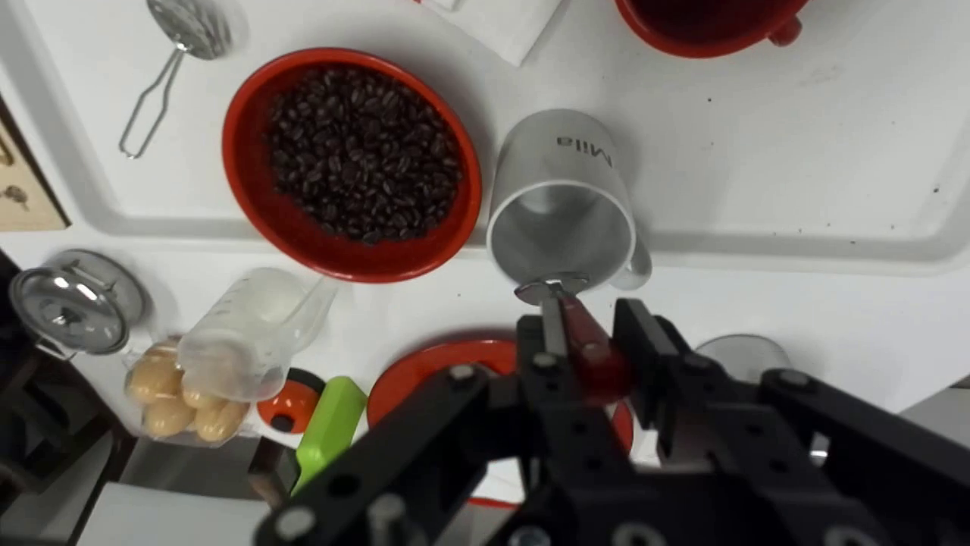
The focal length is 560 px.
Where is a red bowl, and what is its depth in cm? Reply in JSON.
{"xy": [395, 260], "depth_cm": 39.7}
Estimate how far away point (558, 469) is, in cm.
8.8
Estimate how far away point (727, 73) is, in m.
0.336
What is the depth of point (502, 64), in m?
0.346
